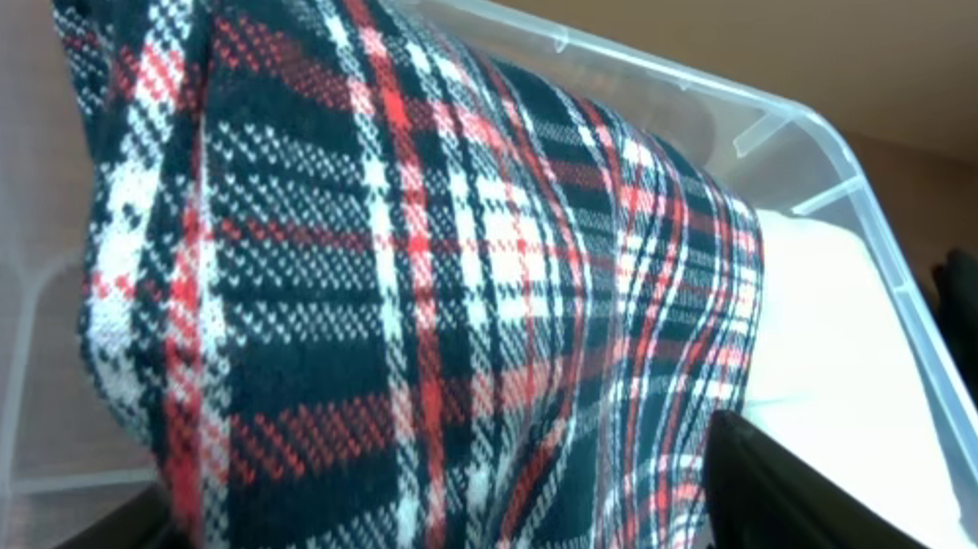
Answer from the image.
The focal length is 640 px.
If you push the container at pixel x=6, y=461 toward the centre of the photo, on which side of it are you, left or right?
left
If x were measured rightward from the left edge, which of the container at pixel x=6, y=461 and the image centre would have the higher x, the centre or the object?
the centre
